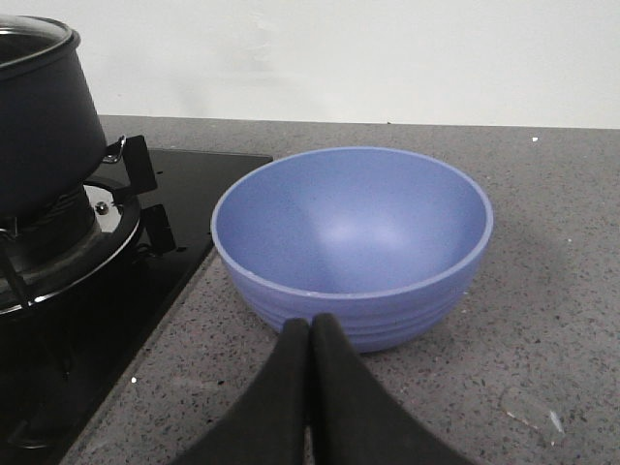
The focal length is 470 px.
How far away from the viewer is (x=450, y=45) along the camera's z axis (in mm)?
481

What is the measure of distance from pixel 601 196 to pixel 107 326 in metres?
0.374

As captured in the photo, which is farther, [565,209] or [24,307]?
[565,209]

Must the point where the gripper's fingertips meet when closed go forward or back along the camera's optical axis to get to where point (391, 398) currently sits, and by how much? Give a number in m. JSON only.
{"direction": "back", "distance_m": 0.039}

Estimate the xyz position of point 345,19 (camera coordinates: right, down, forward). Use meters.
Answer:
(0.032, -0.207, 0.488)

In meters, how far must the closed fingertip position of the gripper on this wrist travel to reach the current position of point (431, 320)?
0.118

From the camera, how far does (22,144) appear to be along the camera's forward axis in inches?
10.86

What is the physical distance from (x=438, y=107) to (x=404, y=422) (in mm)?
491

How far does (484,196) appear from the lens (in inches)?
9.93

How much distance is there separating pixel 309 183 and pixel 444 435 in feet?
0.565

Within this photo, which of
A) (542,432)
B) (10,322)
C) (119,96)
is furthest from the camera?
(119,96)

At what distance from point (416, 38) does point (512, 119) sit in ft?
0.448

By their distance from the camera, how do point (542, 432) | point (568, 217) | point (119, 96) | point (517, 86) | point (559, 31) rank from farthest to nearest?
point (119, 96)
point (517, 86)
point (559, 31)
point (568, 217)
point (542, 432)

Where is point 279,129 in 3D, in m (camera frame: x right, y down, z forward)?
(-0.039, -0.106, 0.540)

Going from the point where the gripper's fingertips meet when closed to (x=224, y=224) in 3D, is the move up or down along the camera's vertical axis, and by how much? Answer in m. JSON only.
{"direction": "up", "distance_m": 0.031}

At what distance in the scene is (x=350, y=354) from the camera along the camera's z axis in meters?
0.093

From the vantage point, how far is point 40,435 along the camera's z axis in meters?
0.234

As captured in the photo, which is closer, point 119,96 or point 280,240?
point 280,240

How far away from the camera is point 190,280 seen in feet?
1.079

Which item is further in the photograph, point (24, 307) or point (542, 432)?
point (24, 307)

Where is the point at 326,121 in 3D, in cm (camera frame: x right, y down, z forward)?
(1.5, -11.8, 55.6)

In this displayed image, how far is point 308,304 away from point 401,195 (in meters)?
0.141

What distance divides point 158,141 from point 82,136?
222 millimetres

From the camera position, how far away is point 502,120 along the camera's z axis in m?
0.514

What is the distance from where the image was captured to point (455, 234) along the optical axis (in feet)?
0.895

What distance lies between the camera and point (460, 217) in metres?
0.271

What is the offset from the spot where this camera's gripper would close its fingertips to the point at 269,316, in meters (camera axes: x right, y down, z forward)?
(-0.022, 0.013, 0.108)
